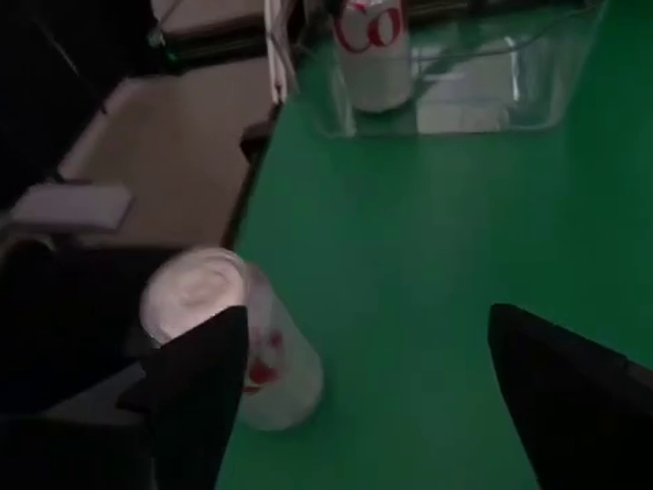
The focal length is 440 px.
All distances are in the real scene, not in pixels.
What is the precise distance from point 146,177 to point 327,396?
6.127 ft

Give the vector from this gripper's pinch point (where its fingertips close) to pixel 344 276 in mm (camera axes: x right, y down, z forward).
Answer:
(6, 6, 235)

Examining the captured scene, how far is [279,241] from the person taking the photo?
0.383m

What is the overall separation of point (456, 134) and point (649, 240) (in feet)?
0.571

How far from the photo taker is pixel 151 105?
2309mm

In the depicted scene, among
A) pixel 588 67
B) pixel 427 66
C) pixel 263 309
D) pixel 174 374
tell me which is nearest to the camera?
pixel 174 374

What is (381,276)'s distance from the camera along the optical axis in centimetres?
33.6

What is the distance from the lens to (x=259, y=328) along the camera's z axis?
0.696 ft

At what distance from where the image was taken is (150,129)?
7.125 feet

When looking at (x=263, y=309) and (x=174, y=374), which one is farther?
(x=263, y=309)

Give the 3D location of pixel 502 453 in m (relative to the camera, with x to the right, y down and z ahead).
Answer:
(0.098, 0.116, 0.246)

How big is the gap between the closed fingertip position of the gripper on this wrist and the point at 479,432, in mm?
189

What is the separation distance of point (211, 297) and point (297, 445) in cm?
12.8

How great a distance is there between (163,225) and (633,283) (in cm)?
165.9

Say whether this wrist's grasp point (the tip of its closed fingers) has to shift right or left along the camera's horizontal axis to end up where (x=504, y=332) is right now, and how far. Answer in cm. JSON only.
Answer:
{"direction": "right", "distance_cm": 3.0}

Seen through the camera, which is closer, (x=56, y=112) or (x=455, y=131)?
(x=455, y=131)

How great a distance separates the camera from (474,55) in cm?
46.2

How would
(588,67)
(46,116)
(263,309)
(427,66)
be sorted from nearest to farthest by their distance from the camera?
(263,309) → (588,67) → (427,66) → (46,116)

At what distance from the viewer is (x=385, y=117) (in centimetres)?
44.0

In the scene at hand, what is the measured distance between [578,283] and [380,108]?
24.1cm

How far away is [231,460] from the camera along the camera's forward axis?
0.924 ft

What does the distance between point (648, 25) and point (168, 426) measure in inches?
21.24

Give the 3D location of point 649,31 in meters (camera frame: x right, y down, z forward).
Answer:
(0.302, -0.199, 0.418)

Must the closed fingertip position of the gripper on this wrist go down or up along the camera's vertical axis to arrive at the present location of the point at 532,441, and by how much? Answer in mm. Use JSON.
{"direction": "down", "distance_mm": 20}

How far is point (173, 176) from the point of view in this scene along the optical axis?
1890 mm

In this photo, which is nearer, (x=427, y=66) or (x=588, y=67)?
(x=588, y=67)

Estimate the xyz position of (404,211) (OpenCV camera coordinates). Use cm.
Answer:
(6.4, -2.7, 36.6)
